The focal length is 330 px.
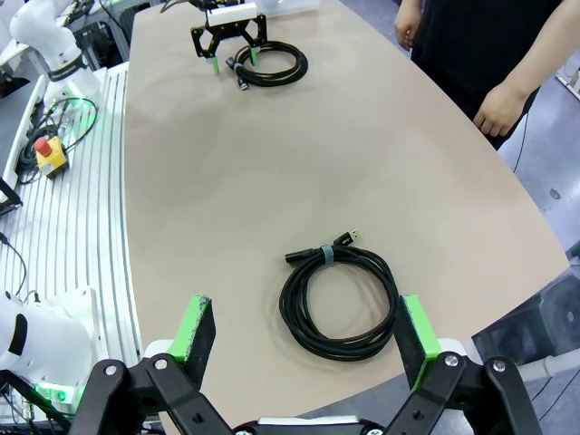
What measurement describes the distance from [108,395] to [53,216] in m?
0.767

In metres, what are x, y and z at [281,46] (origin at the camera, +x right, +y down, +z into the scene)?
(-0.021, -0.376, 0.625)

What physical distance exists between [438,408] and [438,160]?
46.4 cm

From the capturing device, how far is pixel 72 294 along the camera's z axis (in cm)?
52.0

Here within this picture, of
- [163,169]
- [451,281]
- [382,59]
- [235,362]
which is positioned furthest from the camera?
[382,59]

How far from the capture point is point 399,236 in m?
0.407

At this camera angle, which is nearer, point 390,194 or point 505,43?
point 390,194

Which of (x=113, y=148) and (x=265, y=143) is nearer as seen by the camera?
(x=265, y=143)

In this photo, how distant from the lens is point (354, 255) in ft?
1.243

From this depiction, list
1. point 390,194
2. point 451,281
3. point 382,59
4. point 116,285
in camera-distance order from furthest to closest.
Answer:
1. point 382,59
2. point 116,285
3. point 390,194
4. point 451,281

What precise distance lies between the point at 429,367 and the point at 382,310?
280mm

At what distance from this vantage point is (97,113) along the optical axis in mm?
812

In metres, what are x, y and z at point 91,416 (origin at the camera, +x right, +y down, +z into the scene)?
(-0.053, 0.051, 0.065)

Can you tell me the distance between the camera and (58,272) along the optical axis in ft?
1.849

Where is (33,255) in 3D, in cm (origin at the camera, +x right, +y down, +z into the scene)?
(-59.0, 7.0, 58.8)

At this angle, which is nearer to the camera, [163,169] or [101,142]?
[163,169]

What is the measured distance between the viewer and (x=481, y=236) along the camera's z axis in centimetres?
39.9

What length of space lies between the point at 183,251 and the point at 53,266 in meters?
0.402

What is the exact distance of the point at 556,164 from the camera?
154.9 cm

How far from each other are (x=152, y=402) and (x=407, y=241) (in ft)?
1.214

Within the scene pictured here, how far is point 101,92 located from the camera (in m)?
0.861

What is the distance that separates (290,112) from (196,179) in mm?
195

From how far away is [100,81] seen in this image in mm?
886
